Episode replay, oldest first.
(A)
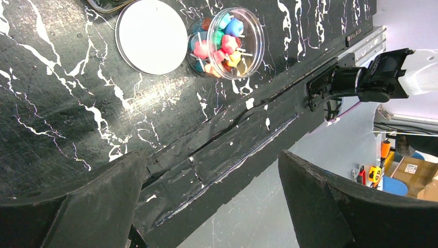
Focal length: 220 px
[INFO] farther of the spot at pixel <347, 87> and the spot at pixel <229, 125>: The spot at pixel <347, 87>
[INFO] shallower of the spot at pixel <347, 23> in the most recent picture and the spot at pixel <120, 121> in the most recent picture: The spot at pixel <120, 121> in the most recent picture
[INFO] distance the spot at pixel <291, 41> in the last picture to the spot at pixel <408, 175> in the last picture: 265.8 centimeters
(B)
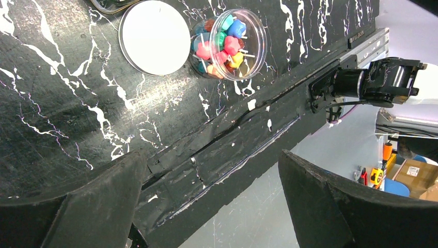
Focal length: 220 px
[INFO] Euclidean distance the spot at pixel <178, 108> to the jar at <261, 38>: 14.1 centimeters
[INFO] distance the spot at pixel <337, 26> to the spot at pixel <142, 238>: 55.6 centimeters
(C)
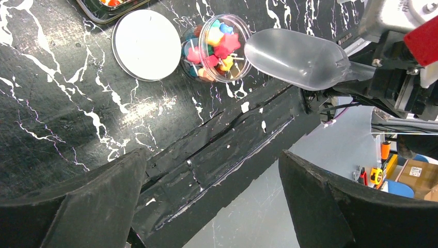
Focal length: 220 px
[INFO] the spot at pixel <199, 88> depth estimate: 33.1 centimeters
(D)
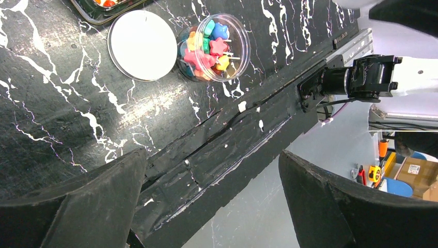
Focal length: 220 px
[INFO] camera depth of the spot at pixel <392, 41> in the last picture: 63.4 centimeters
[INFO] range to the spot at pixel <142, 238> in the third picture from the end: 30.7 centimeters
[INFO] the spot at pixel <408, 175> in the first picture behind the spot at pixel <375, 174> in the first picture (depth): 145.1 centimeters
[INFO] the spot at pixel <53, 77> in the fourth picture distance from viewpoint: 22.9 centimeters
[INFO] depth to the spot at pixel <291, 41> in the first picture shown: 41.1 centimeters
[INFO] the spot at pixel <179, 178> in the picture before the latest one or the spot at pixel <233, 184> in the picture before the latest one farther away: The spot at pixel <233, 184> in the picture before the latest one
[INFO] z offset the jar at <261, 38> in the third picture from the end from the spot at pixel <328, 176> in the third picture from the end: 19.1 centimeters
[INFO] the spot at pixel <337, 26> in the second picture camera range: 48.8 centimeters
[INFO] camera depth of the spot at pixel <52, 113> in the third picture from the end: 22.0 centimeters
